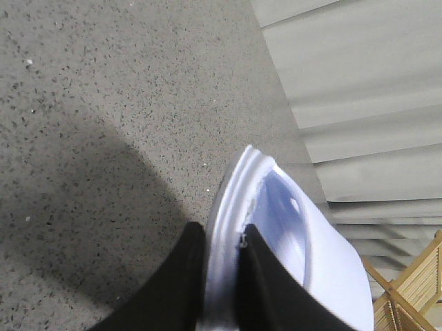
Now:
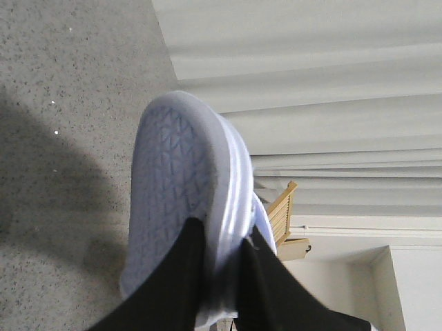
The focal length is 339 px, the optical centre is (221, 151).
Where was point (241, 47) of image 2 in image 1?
[364, 89]
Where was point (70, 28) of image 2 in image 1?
[214, 100]
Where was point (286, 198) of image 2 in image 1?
[435, 250]
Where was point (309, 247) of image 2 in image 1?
out of view
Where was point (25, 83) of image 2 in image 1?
[186, 150]
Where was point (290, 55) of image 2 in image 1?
[423, 90]
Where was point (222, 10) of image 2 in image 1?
[341, 58]
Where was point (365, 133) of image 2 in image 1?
out of view
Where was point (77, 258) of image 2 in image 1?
hidden
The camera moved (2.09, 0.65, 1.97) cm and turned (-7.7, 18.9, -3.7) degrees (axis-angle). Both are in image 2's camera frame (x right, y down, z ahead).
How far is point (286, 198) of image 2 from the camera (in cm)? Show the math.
In image 1: (435, 250)
Lens distortion: small
Corrected for the turn = (435, 250) rotated by (7.7, -18.9, 3.7) degrees = (294, 201)
Disparity in x = 294 − 286 = 8 px, too small to triangulate
Estimated depth ≈ 102.6 cm
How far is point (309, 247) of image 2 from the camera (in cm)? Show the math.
In image 1: out of view, so can't triangulate
Estimated depth ≈ 168.8 cm
